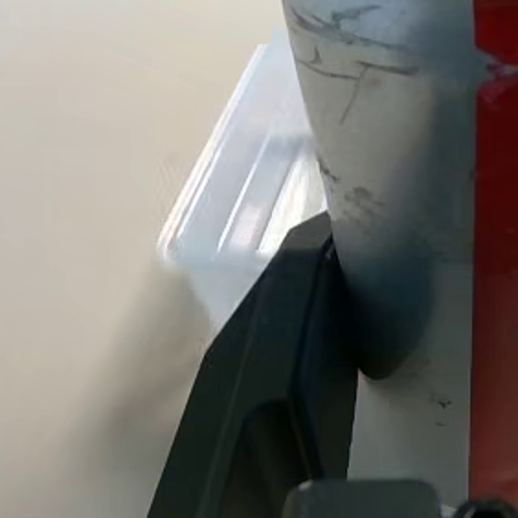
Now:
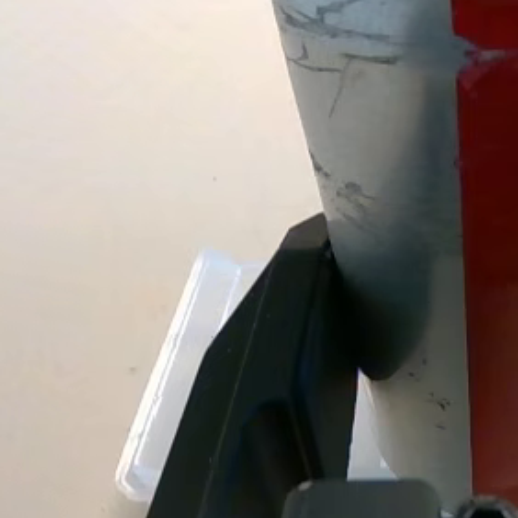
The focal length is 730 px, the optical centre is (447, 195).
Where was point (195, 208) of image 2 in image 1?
[249, 20]
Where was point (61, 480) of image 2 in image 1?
[91, 258]
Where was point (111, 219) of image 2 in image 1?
[160, 16]
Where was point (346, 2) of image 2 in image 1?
moved
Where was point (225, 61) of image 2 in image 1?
out of view
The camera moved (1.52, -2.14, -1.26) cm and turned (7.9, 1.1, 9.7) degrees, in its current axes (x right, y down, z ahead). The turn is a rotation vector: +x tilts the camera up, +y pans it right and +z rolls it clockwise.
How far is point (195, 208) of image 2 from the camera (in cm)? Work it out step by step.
Match in image 1: (249, 20)
Lens distortion: small
Corrected for the turn = (249, 20) rotated by (-7.9, -1.1, -9.7) degrees = (220, 159)
Disparity in y = 159 - 208 = -49 px
Pixels from centre = 159 - 195 = -36 px
Depth = (focal length × move down - pixels from centre × move ahead) / disparity = (730 × (-2.14) - (-36) × (-1.26)) / (-49) = (-1562.2 - 45.36) / (-49) = -1607.56 / (-49) = 32.8 cm
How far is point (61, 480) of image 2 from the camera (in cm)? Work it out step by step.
Match in image 1: (91, 258)
Lens distortion: small
Corrected for the turn = (91, 258) rotated by (-7.9, -1.1, -9.7) degrees = (88, 425)
Disparity in y = 425 - 480 = -55 px
Pixels from centre = 425 - 195 = 230 px
Depth = (focal length × move down - pixels from centre × move ahead) / disparity = (730 × (-2.14) - 230 × (-1.26)) / (-55) = (-1562.2 - (-289.8)) / (-55) = -1272.4 / (-55) = 23.1 cm
